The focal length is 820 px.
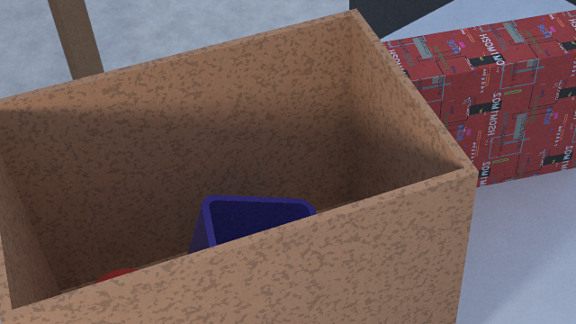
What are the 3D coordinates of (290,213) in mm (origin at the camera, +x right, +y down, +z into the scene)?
(2, 44, 701)

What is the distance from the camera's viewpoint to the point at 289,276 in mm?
525

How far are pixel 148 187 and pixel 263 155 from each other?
102mm

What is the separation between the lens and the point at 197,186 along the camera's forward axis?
2.358 ft

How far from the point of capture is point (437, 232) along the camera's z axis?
55.0 centimetres

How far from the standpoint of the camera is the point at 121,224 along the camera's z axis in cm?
71.8

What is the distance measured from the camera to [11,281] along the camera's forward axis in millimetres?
494

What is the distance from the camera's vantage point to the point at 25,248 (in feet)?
1.97

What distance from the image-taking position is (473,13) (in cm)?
102.1

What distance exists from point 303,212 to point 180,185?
0.11 m

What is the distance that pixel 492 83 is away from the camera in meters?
0.71

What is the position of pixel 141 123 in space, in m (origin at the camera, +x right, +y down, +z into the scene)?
(-0.115, -0.030, 0.652)

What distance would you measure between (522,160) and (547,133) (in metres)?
0.04

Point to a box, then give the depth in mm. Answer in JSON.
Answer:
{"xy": [514, 89], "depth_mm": 725}
